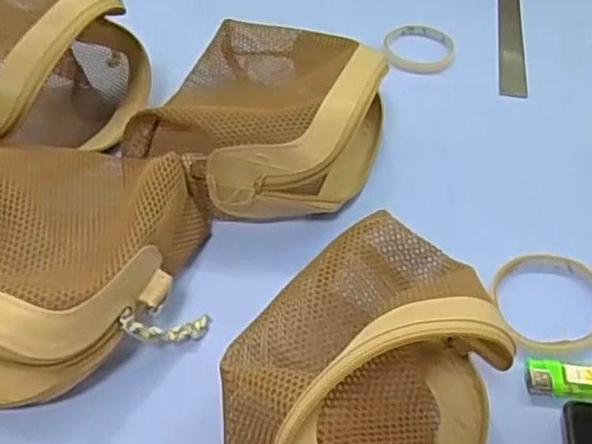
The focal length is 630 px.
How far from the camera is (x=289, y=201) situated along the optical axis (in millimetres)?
470

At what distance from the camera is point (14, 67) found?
1.553 ft

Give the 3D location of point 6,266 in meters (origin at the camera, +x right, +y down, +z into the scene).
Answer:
(-0.166, 0.024, 0.393)

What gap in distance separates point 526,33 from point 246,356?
552mm

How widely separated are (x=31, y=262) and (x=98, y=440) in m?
0.11

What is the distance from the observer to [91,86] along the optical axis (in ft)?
2.00

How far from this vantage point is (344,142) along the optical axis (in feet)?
1.46

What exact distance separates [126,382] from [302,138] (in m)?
0.19

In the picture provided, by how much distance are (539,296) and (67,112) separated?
42.7cm

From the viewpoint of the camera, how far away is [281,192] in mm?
465

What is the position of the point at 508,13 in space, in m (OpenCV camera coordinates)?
(0.266, -0.260, 0.746)

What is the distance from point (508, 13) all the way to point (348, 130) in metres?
0.42

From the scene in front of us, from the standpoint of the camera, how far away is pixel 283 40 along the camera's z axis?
22.83 inches

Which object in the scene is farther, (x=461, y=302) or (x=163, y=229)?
(x=163, y=229)

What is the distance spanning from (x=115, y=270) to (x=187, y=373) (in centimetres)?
8.0

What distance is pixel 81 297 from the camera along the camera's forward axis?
0.36 m

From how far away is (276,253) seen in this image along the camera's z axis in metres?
0.48

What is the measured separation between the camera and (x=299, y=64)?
58.9 cm

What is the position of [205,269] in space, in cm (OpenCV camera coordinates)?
(-6.2, 3.2, 46.7)
